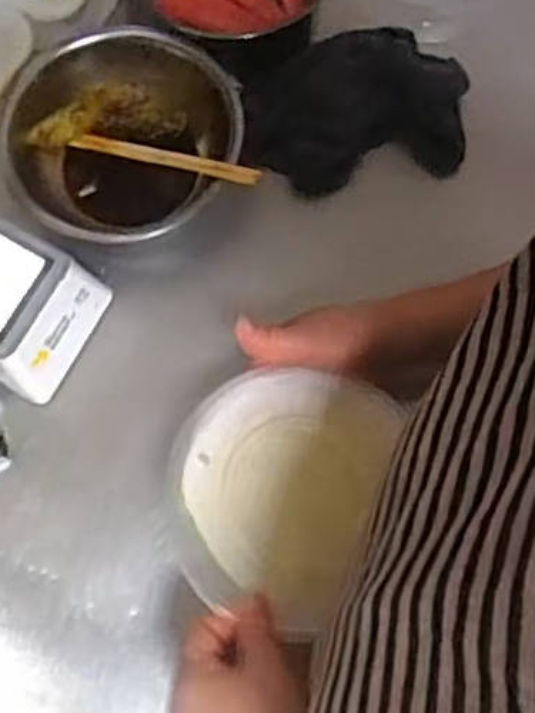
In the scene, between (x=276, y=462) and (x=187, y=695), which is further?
(x=276, y=462)

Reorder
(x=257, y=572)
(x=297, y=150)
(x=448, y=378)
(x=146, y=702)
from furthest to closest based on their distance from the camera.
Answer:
(x=297, y=150), (x=146, y=702), (x=257, y=572), (x=448, y=378)

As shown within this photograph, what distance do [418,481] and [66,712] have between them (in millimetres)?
350

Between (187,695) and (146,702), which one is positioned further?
(146,702)

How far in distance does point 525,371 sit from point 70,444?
40.0 cm

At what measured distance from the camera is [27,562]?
62.4 centimetres

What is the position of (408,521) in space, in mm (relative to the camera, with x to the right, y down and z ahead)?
(58, 65, 356)

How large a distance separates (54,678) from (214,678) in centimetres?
16.6

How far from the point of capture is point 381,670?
12.51 inches

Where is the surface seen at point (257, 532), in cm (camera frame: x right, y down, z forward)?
(-0.6, 10.8, 55.3)

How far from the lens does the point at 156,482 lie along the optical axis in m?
0.64

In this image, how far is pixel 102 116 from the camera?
70.4cm

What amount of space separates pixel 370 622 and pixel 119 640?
326 mm

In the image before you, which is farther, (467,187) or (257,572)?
(467,187)

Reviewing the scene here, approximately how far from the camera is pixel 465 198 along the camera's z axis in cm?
87.6

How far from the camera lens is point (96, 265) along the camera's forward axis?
70.2 cm

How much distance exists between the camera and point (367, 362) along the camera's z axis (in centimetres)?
56.9

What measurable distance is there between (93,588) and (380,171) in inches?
18.70

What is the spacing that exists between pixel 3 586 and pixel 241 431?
20.6 centimetres

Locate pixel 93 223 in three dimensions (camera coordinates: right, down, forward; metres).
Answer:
(-0.148, -0.116, 0.730)

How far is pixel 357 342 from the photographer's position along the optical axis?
563 mm

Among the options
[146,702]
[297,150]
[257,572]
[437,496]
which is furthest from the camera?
[297,150]

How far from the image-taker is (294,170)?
2.288 ft
